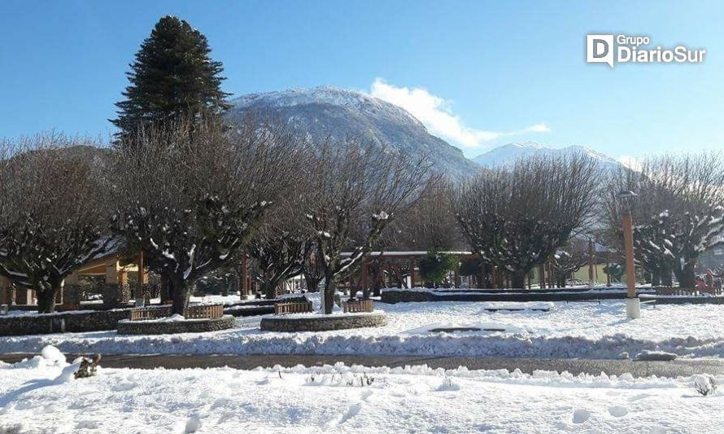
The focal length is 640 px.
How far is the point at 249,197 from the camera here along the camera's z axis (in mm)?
23312

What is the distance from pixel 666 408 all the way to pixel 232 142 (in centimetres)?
2174

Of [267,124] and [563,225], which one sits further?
[563,225]

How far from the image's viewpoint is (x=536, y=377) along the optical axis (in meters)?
10.0

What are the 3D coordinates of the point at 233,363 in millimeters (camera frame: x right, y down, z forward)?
(-2934, 3354, 14562)

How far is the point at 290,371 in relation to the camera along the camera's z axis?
11.8 meters

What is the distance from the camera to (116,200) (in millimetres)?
24469

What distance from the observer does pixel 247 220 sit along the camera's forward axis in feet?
76.1

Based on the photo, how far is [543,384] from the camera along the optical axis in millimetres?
9320

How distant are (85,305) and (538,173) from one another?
2666 centimetres

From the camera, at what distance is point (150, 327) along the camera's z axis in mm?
20875

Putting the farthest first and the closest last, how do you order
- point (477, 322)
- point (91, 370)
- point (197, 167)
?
point (197, 167) > point (477, 322) > point (91, 370)

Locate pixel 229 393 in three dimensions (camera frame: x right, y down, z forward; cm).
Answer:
(-190, 253, 912)

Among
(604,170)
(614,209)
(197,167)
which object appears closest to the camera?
(197,167)

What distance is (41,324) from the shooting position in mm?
22891

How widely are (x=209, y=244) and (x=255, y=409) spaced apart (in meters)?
15.8

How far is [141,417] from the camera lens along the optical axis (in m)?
8.55

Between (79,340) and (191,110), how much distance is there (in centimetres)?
1938

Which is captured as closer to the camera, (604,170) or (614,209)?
(614,209)

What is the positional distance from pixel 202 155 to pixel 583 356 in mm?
15385

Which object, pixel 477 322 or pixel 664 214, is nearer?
pixel 477 322

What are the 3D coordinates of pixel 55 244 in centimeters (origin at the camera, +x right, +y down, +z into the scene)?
(-1287, 116, 2672)

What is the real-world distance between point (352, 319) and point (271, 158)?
776 cm
